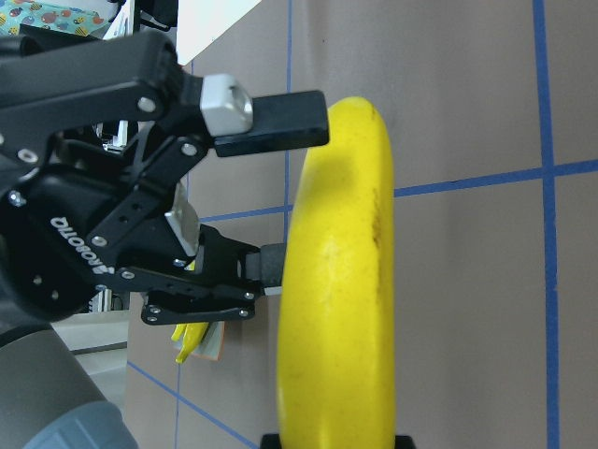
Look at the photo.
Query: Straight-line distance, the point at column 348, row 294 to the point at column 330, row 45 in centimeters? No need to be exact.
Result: About 58cm
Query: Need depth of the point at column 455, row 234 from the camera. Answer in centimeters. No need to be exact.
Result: About 46cm
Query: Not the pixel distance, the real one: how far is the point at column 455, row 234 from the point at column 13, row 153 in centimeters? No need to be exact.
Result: About 41cm
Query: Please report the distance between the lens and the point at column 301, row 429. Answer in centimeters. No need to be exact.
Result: About 14cm
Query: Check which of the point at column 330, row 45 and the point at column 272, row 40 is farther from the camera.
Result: The point at column 272, row 40
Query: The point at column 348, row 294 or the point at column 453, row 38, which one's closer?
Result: The point at column 348, row 294
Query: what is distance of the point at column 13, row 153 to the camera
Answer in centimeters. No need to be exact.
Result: About 16cm
